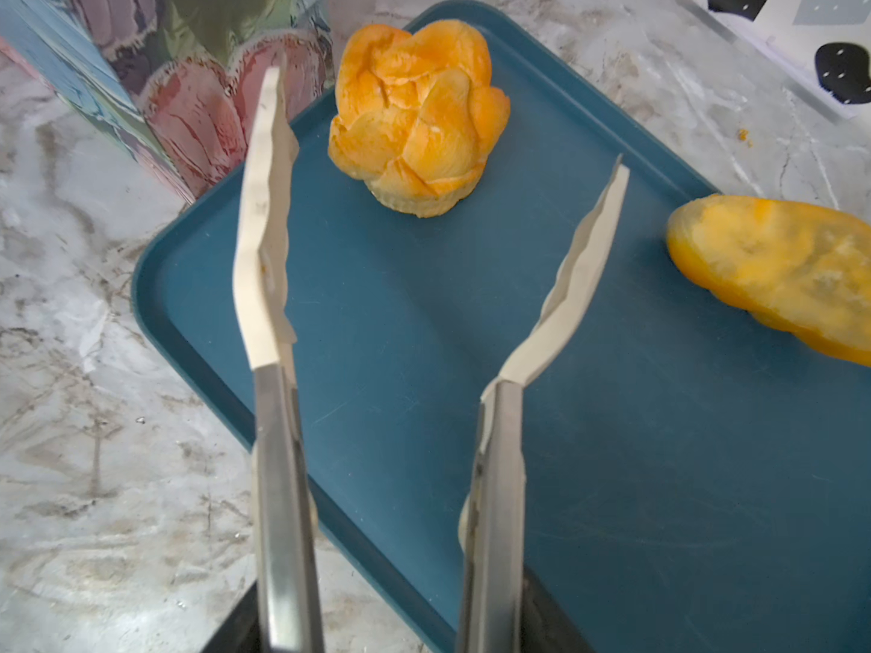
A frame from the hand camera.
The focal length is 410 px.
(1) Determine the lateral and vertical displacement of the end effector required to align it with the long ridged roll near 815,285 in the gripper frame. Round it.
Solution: right 20 cm, up 3 cm
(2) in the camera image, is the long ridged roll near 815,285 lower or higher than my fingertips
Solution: higher
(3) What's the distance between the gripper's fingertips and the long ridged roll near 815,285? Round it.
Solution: 23 cm
